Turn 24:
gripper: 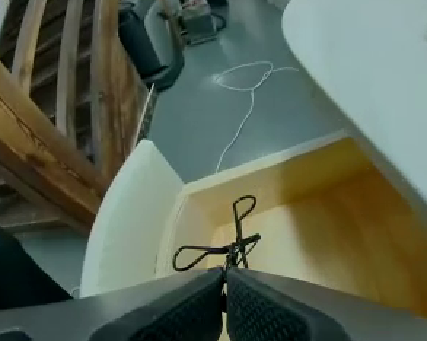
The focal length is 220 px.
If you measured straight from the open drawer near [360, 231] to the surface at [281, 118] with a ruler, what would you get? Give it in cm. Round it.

102

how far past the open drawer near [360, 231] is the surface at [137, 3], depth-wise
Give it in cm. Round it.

104

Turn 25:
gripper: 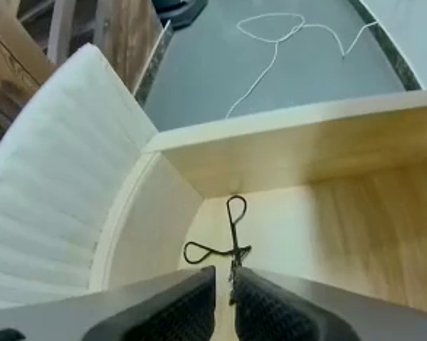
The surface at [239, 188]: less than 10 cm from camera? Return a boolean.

false

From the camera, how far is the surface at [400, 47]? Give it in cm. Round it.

80

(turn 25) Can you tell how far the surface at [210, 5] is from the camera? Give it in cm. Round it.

158

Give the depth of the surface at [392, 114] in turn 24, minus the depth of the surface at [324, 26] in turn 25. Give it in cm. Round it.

-109

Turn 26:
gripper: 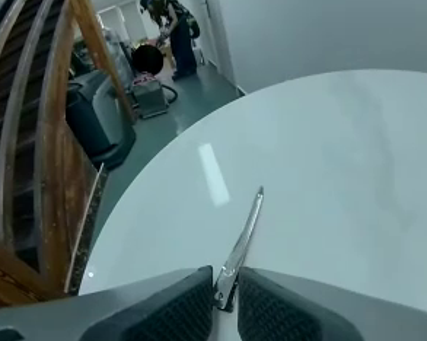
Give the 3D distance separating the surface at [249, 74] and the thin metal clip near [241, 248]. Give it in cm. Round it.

193

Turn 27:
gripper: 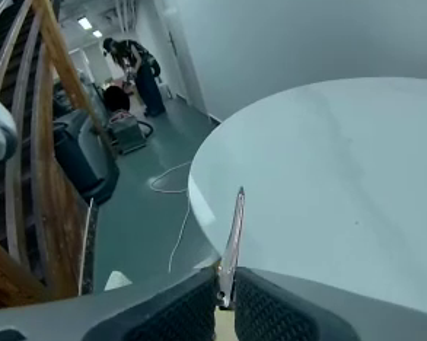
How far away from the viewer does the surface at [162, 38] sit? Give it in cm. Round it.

313

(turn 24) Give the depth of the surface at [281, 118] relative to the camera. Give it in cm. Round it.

118

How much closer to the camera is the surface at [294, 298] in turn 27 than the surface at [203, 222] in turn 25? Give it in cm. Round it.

15

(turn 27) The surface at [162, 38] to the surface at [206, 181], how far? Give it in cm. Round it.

363

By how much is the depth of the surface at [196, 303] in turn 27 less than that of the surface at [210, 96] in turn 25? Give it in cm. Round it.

98

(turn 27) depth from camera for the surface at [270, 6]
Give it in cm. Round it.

84

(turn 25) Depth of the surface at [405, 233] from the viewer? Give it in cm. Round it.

17

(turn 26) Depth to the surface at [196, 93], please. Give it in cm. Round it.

270

